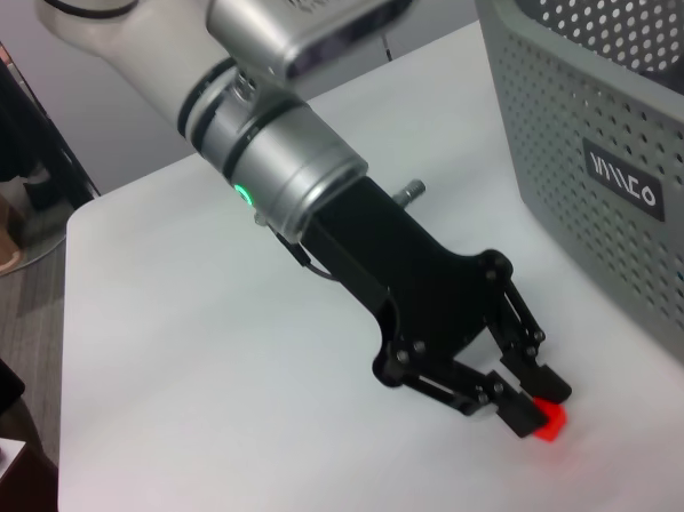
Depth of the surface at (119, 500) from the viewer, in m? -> 0.404
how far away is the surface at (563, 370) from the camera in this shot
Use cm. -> 36.9
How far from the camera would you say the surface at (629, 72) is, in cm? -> 26.7
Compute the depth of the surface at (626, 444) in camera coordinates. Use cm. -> 32.7
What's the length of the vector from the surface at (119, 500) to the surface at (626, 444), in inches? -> 11.0
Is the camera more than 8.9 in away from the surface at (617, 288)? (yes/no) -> Yes
